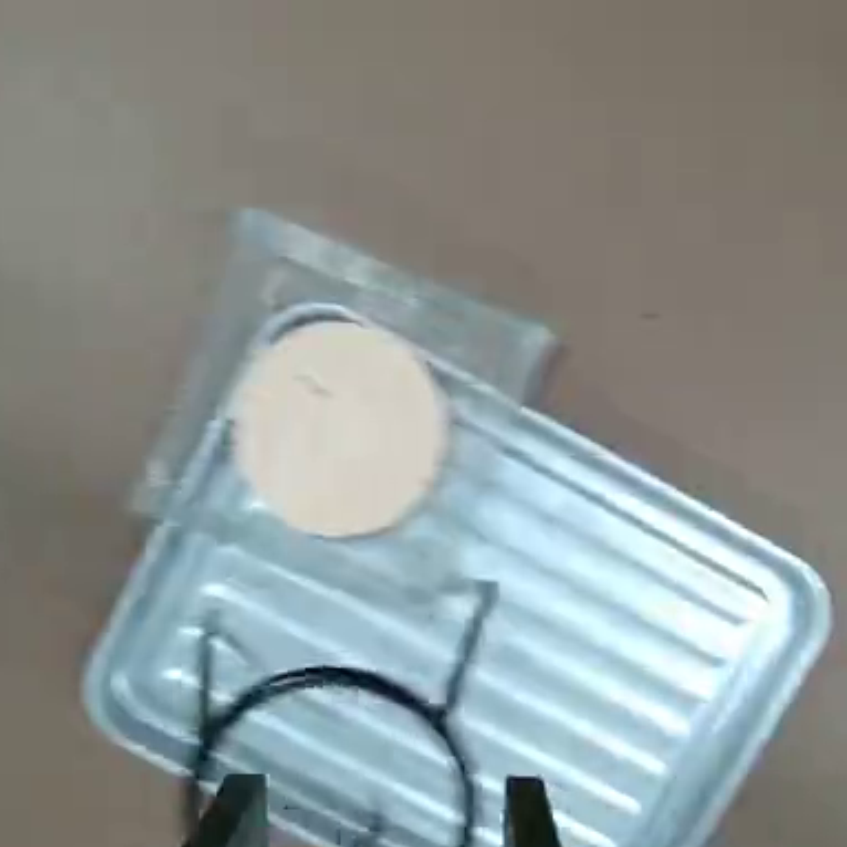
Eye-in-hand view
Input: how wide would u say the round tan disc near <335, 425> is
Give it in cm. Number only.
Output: 8.4
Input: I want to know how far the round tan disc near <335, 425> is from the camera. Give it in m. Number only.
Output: 0.335
